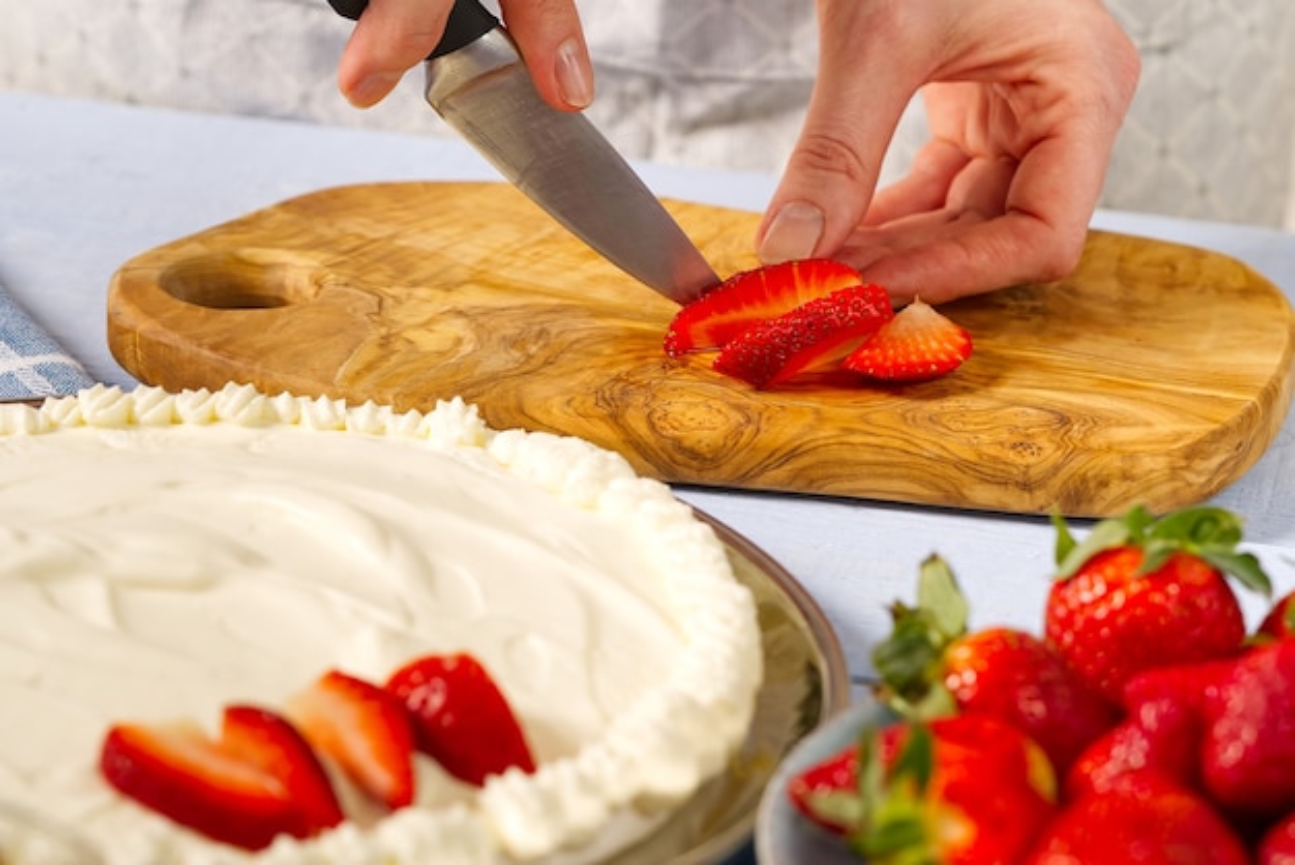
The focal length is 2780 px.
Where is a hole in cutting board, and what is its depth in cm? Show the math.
Position in the image: (245, 280)
Edge pixels: (158, 282), (327, 274)
Size in pixels = √((327 - 158)² + (282 - 274)²) = 169 px
Actual size ≈ 5.1 cm
Depth = focal length × actual size / size in pixels = 2780 × 5.1 / 169 = 83.9 cm
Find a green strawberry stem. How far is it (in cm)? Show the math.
Position in the image: (1165, 543)
Edge pixels: (1058, 534), (1258, 561)
Size in pixels = √((1258 - 1058)² + (561 - 534)²) = 202 px
Actual size ≈ 3.6 cm
Depth = focal length × actual size / size in pixels = 2780 × 3.6 / 202 = 49.5 cm
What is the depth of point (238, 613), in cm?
53.0
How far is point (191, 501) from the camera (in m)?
0.578
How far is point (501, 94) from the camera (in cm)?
74.9
